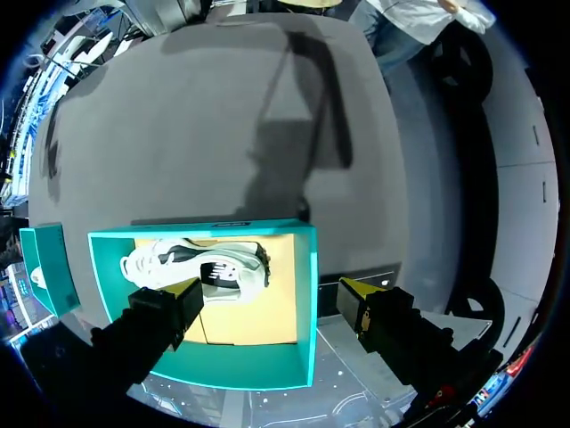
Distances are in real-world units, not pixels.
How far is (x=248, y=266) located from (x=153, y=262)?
174mm

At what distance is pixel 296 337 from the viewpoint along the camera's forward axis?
36.0 centimetres

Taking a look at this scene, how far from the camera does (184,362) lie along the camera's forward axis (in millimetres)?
272

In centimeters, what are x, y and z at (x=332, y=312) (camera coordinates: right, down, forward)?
(12.1, 22.2, 37.0)

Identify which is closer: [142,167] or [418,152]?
[142,167]

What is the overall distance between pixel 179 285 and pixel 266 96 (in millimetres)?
382

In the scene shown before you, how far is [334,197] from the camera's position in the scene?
360 millimetres

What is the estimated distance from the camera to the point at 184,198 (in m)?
0.340

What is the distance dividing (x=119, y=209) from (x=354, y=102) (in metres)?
0.602

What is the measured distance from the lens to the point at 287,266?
0.357 metres

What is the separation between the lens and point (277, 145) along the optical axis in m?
0.348

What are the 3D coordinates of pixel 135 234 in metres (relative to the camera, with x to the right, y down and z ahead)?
(-0.193, 0.029, 0.200)

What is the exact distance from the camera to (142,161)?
32.9 cm

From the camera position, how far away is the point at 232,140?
13.45 inches

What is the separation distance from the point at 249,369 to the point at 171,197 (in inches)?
15.17

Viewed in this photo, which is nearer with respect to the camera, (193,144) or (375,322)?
(375,322)

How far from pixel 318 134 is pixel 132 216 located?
1.457 ft

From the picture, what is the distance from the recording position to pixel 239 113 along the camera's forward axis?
0.340 m

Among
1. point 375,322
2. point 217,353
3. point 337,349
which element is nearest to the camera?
point 375,322

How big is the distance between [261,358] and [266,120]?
49.3 centimetres

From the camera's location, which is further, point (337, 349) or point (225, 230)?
point (337, 349)

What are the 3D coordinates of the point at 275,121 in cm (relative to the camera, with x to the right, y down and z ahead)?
(-0.6, -18.3, 34.6)

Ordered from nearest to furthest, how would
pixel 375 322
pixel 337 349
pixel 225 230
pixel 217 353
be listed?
pixel 375 322 → pixel 225 230 → pixel 217 353 → pixel 337 349
